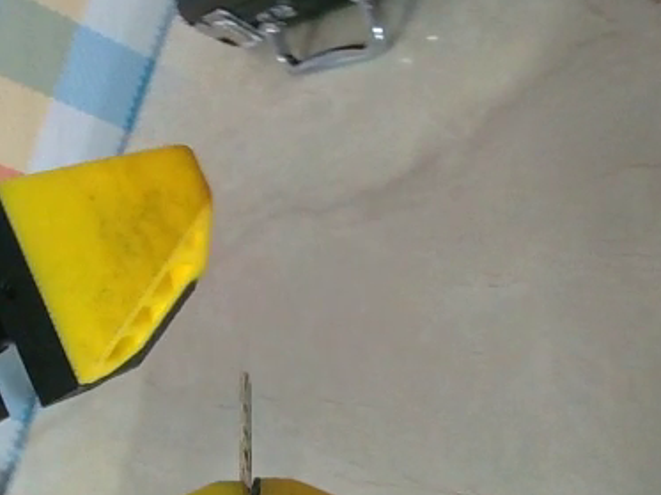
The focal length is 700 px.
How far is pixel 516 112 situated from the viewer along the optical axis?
303 mm

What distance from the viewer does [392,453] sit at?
293 mm

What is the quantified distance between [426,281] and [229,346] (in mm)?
157

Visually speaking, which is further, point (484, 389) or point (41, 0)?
point (41, 0)

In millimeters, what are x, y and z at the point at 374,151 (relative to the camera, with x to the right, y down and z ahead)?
(22, -50, 370)

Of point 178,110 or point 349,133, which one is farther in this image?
point 178,110

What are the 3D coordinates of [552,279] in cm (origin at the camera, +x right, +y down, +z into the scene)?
(7.9, 1.2, 26.3)

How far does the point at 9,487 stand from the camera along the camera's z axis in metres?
0.66

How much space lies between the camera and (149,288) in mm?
158

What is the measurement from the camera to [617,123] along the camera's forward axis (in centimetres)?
26.4

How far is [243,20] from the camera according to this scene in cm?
47.0

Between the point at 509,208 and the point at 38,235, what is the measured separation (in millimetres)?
189

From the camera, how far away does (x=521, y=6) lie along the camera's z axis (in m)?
0.32

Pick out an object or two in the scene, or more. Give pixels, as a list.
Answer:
- key (247, 424)

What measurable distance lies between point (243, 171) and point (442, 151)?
18.5 cm

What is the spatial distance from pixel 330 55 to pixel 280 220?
0.10 m

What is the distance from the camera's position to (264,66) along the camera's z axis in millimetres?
505

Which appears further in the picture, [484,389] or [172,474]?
[172,474]
